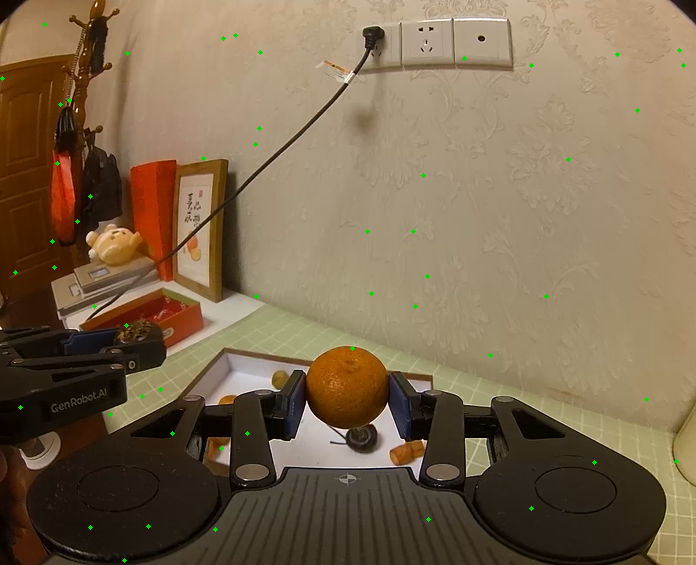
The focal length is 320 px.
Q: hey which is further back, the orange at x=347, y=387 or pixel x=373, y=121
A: pixel x=373, y=121
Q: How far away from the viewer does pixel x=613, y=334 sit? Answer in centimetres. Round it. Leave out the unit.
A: 37
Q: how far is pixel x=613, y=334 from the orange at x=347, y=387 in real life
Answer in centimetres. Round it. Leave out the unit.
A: 47
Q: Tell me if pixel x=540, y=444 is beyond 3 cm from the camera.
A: yes
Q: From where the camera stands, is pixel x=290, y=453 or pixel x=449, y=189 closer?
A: pixel x=290, y=453
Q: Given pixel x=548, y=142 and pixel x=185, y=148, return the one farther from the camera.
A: pixel x=185, y=148
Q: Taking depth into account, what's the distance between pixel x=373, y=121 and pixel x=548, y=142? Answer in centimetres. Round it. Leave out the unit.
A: 28
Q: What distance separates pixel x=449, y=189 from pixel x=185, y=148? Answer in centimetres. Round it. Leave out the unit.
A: 78
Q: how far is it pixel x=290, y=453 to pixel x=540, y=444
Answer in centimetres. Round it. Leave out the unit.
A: 36
